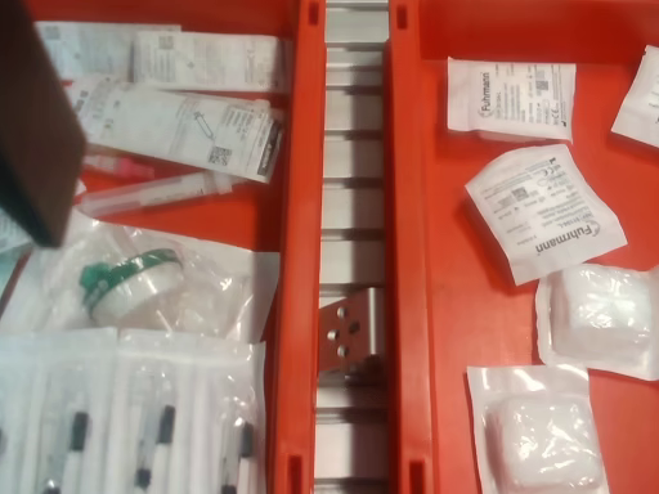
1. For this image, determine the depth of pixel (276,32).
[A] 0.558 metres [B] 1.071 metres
A
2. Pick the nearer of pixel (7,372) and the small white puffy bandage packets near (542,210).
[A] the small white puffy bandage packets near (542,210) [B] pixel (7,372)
B
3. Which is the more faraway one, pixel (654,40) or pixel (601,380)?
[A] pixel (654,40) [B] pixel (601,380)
A
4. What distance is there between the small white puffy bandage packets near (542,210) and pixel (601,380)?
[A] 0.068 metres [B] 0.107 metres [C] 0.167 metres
B
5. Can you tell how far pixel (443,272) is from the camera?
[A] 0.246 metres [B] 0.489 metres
B
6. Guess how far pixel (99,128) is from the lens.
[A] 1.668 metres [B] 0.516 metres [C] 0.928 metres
B
